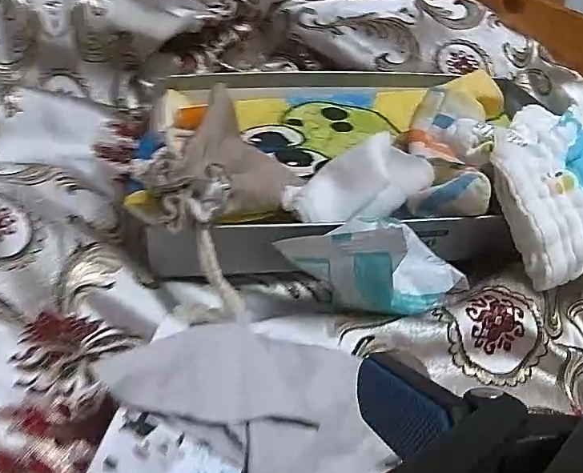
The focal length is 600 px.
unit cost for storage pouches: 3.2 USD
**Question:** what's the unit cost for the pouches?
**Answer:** The pouches cost 3.2 USD each.

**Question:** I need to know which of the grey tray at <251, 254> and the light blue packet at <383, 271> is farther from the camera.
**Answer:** the grey tray

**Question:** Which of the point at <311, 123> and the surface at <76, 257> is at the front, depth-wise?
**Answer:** the surface at <76, 257>

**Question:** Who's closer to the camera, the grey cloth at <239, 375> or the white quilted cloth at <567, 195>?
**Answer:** the grey cloth

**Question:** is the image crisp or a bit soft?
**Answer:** a bit soft

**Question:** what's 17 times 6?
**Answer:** 102

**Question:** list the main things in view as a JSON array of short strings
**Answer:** ["shallow box with cartoon face", "drawstring pouch", "white and teal packet", "folded white cloth", "grey cloth", "patterned bedspread", "gripper"]

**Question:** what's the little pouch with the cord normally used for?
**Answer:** holding small items

